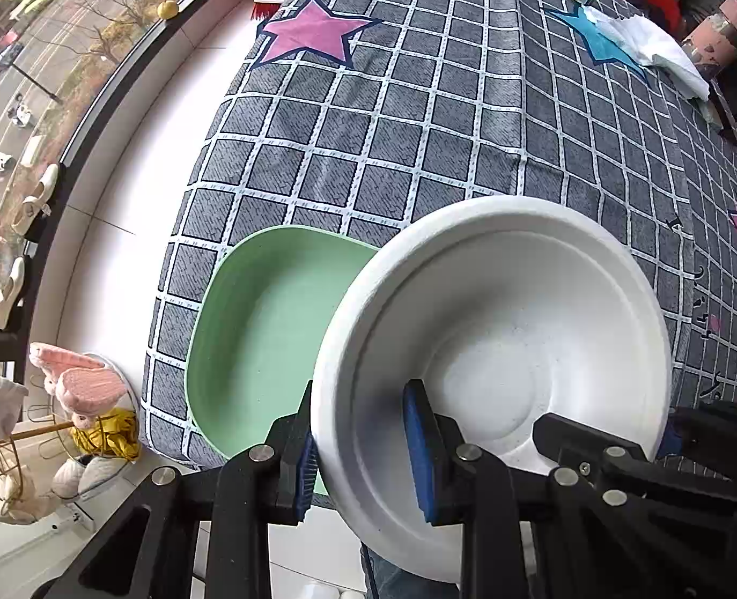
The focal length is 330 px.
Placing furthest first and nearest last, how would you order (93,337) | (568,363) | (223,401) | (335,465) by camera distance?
(93,337), (223,401), (568,363), (335,465)

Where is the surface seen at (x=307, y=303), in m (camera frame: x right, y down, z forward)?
(-0.035, 0.002, 0.190)

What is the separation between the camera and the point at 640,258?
0.202 metres

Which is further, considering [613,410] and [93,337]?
[93,337]

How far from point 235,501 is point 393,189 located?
0.192m

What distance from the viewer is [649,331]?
9.8 centimetres

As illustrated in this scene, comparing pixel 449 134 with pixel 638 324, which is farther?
pixel 449 134

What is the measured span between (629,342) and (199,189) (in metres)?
0.260

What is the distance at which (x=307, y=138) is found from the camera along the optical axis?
0.206m

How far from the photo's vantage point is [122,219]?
74.0 cm

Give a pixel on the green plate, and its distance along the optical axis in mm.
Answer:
(266, 328), 189 mm

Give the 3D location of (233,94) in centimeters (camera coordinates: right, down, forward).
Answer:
(-10.5, -15.9, 20.7)

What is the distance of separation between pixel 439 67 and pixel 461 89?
0.090 ft

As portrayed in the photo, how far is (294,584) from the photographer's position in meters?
0.645

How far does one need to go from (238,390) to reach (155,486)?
12.6 centimetres

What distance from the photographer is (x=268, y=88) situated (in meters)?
0.204

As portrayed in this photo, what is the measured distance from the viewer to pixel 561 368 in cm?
12.5

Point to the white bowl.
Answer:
(492, 328)

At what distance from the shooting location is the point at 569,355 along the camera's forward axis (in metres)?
0.124

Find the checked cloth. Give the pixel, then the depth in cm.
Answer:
(427, 119), 21.0 cm
